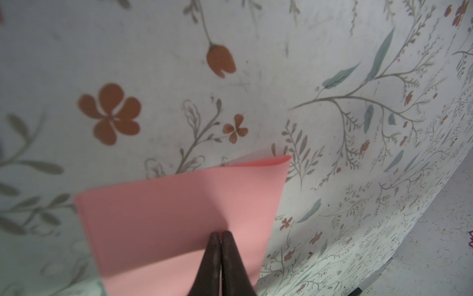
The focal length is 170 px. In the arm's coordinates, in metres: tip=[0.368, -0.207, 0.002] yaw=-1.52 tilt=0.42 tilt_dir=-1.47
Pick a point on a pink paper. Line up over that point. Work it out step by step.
Pink paper: pixel (150, 222)
Going straight down, the gripper lands at: (218, 236)
Error right in the image ≈ -0.033 m
Error up in the image ≈ 0.028 m
Image right, in the arm's axes = (cos(yaw), sin(yaw)) = (cos(-1.52), sin(-1.52)) = (0.051, -0.999)
Image up, in the arm's axes = (-sin(yaw), cos(yaw)) = (0.999, 0.051)
Move = error right × image right + error up × image up = -0.033 × (0.051, -0.999) + 0.028 × (0.999, 0.051) = (0.026, 0.034) m
New position = tip + move = (0.368, -0.207) + (0.026, 0.034) = (0.394, -0.173) m
Distance to move = √(0.026² + 0.034²) = 0.043 m
Lined up before moving (within 0.02 m)? 0.043 ≥ 0.02, so no
